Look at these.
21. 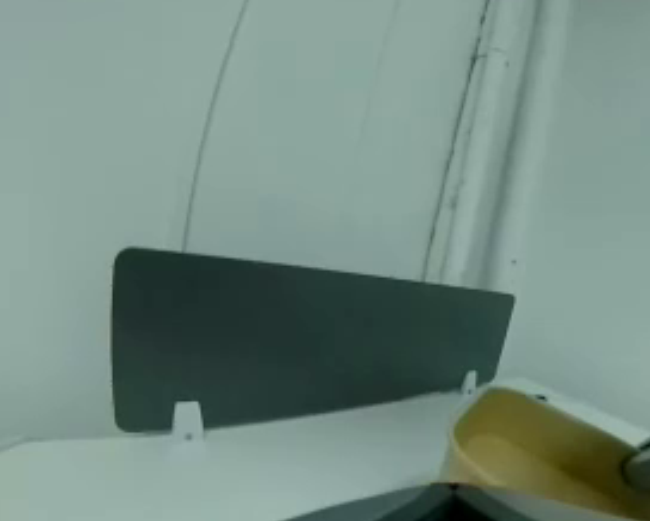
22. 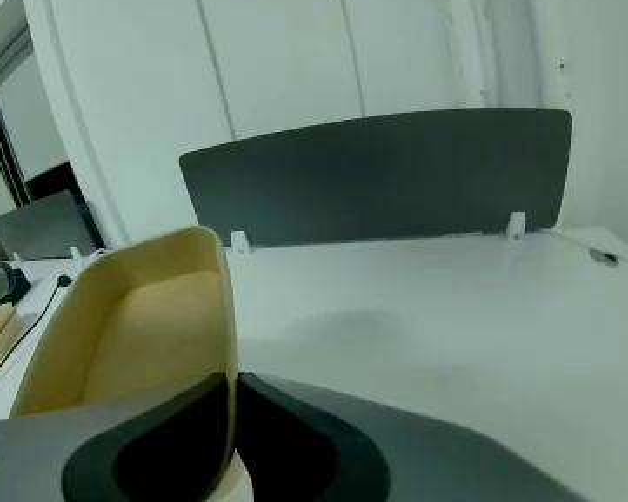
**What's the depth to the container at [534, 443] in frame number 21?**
20.5cm.

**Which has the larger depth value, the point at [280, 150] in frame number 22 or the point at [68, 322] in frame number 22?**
The more distant is the point at [280, 150] in frame number 22.

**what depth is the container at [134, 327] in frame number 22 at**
That's 14.8cm.

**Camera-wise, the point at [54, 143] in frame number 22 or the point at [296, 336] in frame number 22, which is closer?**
The point at [296, 336] in frame number 22 is closer to the camera.

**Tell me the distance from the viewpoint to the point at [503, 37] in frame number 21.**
Roughly 71.5cm.

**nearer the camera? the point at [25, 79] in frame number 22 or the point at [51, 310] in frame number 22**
The point at [51, 310] in frame number 22, I think.

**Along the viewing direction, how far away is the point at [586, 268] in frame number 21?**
About 78.9cm from the camera.

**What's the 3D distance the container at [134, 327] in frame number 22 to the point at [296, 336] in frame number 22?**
The distance is about 25.6cm.

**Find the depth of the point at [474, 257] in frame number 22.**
Close to 49.4cm.

